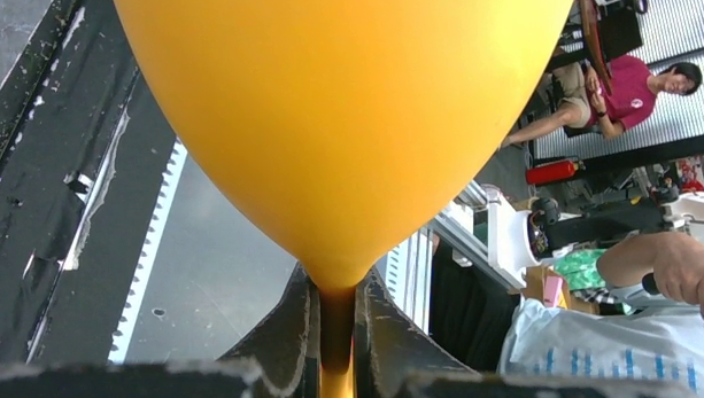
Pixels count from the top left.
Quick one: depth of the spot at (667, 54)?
151.7 inches
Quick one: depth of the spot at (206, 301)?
17.4 inches
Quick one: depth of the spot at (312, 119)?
3.2 inches
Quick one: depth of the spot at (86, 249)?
14.4 inches
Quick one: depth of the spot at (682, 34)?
150.2 inches
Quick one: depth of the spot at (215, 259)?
18.1 inches
